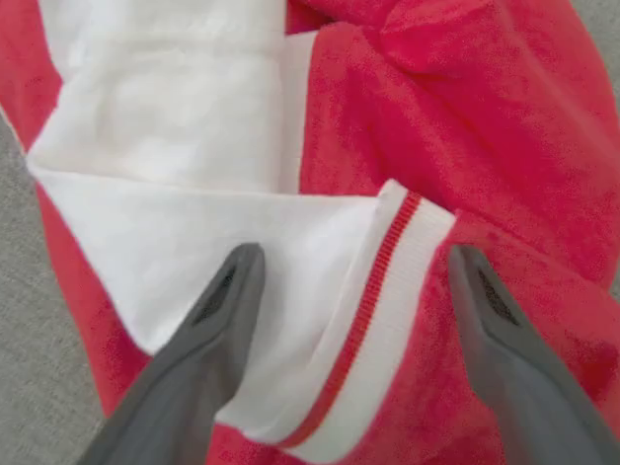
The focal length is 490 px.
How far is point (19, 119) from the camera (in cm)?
12.4
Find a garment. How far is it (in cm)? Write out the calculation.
Pixel: (426, 110)
Opposite edges: (75, 317), (607, 82)
Size in pixels = √((607 − 75)² + (317 − 82)²) = 582 px
Physical size ≈ 14.7 cm
Depth = focal length × physical size ÷ size in pixels = 490 × 14.7 ÷ 582 = 12.4 cm
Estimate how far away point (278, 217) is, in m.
0.107
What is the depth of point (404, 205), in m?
0.110
